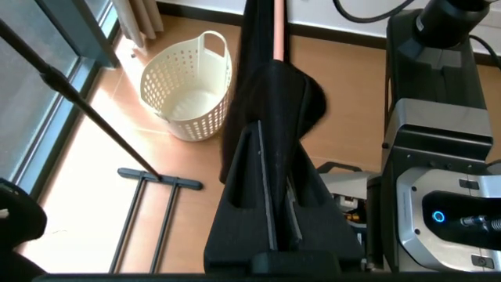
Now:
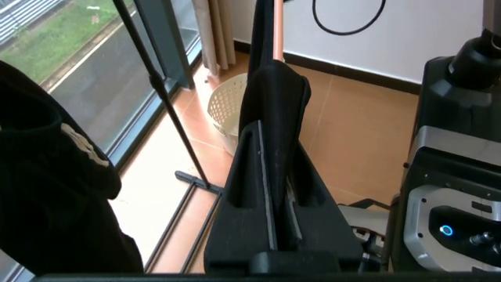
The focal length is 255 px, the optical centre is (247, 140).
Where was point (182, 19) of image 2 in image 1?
out of view
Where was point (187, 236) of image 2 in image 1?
[148, 238]
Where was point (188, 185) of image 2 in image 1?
[136, 181]
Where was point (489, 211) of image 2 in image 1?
[477, 188]
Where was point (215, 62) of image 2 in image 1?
[138, 31]
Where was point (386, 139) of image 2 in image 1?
[335, 95]
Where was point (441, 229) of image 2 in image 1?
[434, 216]
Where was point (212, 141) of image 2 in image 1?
[154, 126]
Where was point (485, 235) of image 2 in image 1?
[481, 218]
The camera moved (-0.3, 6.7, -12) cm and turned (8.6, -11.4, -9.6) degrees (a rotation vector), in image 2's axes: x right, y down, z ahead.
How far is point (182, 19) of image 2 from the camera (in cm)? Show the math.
Match in image 1: out of view, so can't triangulate
Depth ≈ 158.2 cm
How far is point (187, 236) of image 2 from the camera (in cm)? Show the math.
Match in image 1: (148, 238)
Lens distortion: small
Corrected for the turn = (148, 238) rotated by (-8.6, 11.4, 9.6) degrees = (180, 263)
Parallax in y = 263 − 236 = 27 px
Pixels from centre = 263 − 140 = 123 px
Depth = (focal length × move down − pixels from centre × move ahead) ÷ parallax = (255 × 6.7 − 123 × (-12)) ÷ 27 = (1708.5 − (-1476)) ÷ 27 = 3184.5 ÷ 27 = 117.9 cm
